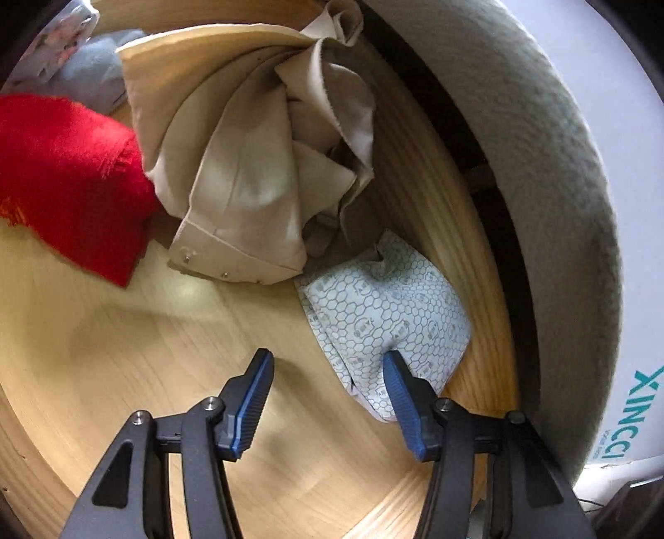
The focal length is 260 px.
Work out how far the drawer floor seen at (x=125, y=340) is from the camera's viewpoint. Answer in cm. roughly 8 cm
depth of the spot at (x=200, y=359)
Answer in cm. roughly 10 cm
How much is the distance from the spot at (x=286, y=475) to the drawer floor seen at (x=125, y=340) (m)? roughly 0.11 m
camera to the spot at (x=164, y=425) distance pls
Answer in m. roughly 0.06 m
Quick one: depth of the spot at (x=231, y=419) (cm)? roughly 6 cm
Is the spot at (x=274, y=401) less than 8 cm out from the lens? nope
